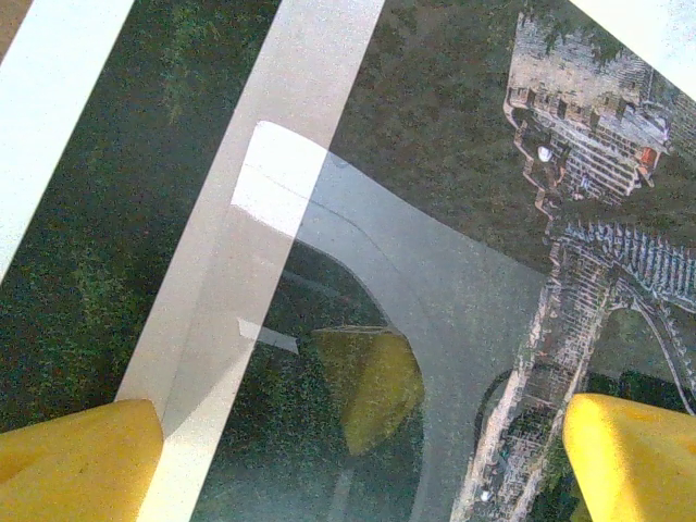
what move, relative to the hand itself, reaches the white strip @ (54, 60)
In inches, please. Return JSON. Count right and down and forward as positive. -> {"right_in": -2.6, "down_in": -2.8, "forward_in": 1.2}
